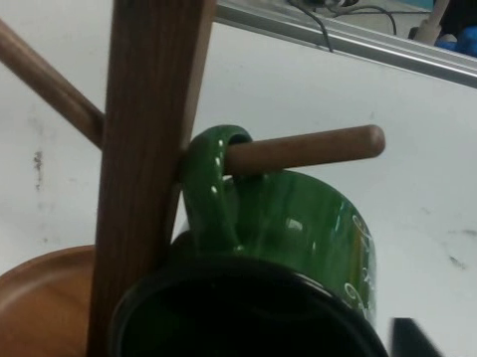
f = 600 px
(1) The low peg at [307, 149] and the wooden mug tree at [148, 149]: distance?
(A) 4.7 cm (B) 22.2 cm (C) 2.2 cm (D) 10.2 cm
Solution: (A) 4.7 cm
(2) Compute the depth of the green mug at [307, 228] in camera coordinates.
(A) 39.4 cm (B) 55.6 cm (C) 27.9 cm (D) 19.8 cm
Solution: (D) 19.8 cm
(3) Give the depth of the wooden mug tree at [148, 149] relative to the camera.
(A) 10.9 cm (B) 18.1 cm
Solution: (B) 18.1 cm
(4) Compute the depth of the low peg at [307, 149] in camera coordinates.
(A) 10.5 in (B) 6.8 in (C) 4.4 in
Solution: (B) 6.8 in
